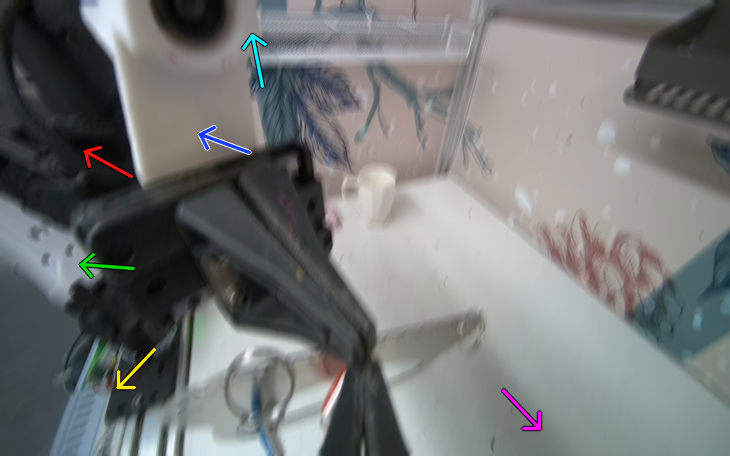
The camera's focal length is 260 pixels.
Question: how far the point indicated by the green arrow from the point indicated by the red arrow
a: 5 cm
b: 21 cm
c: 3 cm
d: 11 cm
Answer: b

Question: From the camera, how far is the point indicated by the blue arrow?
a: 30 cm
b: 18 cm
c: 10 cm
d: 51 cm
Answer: c

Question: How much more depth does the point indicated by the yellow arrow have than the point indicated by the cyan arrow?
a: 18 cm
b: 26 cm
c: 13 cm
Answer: b

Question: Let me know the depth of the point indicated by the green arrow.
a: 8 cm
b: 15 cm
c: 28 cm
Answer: c

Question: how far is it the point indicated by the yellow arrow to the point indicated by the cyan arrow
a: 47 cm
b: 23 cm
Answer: a

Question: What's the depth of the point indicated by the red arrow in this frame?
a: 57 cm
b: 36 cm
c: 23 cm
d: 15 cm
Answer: d

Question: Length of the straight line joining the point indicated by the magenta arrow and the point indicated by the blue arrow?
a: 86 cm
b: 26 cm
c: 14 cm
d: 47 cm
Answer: d

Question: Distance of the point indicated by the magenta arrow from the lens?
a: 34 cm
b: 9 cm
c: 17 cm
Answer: a

